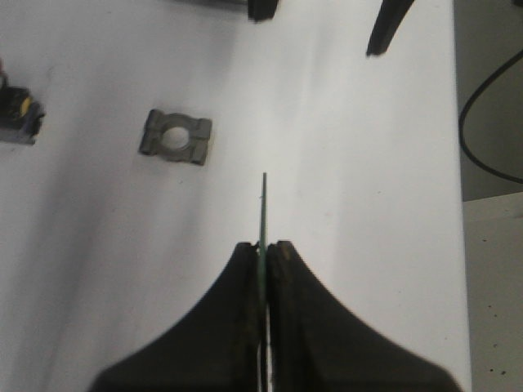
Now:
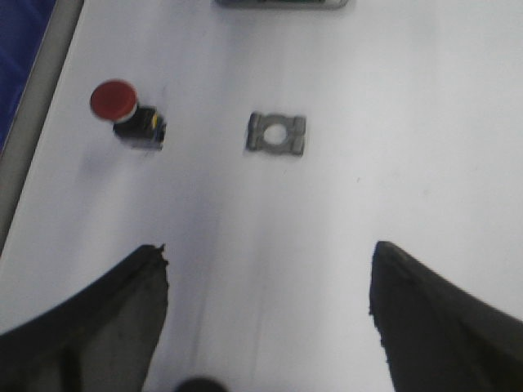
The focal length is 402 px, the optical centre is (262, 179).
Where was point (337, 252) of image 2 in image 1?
hidden
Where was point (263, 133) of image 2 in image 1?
[161, 135]
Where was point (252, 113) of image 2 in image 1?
[152, 111]
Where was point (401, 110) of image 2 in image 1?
[314, 125]
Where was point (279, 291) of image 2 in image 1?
[160, 322]
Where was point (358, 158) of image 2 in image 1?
[265, 173]
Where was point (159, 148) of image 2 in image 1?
[31, 143]
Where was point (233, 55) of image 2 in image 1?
[135, 44]
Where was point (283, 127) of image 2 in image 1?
[186, 130]
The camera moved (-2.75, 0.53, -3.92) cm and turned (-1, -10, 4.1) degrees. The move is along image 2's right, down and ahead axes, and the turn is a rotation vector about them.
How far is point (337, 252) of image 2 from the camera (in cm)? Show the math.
Match in image 1: hidden, so can't triangulate
Estimated depth ≈ 33.5 cm
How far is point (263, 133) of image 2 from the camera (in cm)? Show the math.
Match in image 1: (161, 135)
Lens distortion: small
Without the rotation = (161, 135) rotated by (1, 10, -4.1) degrees = (230, 134)
Shift in x = 230 - 263 = -33 px
Pixels from centre = 230 - 262 = -32 px
Depth = (focal length * move right - pixels from centre * move ahead) / shift = (402 * (-2.75) - (-32) * (-3.92)) / (-33) = (-1105.5 - 125.44) / (-33) = -1230.94 / (-33) = 37.3 cm
